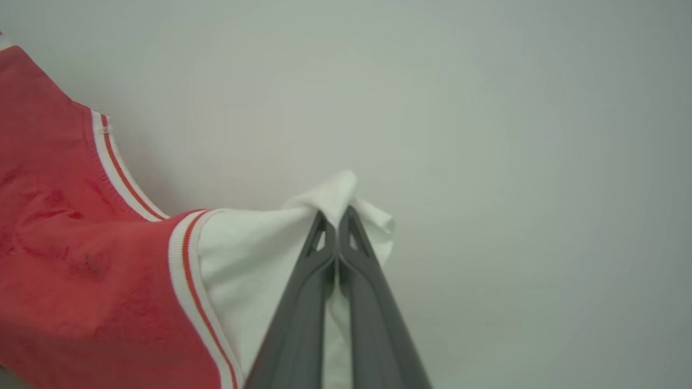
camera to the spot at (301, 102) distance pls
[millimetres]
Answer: around 255 mm
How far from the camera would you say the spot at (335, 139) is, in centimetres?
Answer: around 26.0 cm
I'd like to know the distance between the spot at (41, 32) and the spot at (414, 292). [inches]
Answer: around 18.7 in
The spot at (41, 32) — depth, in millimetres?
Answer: around 266 mm
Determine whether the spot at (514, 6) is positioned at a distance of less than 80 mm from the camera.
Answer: no
